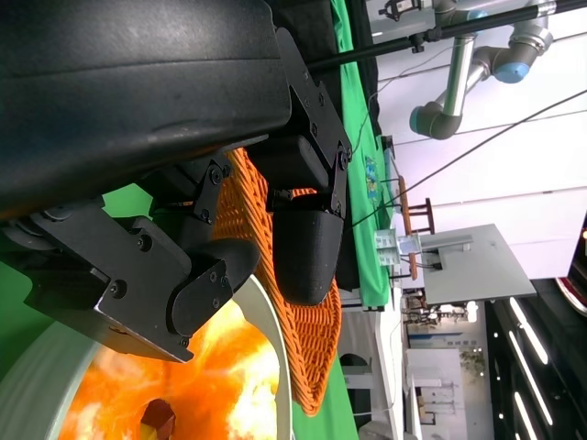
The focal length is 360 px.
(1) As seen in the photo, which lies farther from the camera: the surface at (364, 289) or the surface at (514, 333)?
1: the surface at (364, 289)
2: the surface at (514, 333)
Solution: 2
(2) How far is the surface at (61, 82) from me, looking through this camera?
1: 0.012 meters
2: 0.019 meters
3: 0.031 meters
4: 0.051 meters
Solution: 4
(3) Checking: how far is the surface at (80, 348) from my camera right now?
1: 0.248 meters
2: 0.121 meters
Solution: 2
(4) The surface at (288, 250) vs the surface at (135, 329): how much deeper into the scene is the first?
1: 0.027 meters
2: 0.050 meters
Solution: 2
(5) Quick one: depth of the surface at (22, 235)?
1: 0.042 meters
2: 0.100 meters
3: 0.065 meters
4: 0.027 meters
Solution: 3
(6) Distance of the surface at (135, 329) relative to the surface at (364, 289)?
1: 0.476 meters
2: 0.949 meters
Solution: 2
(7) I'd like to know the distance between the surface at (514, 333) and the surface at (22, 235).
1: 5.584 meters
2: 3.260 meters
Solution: 1
